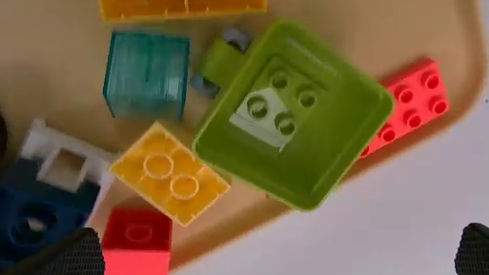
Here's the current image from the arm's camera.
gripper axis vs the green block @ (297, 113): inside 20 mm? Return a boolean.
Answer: True
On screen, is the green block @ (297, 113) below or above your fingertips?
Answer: Above
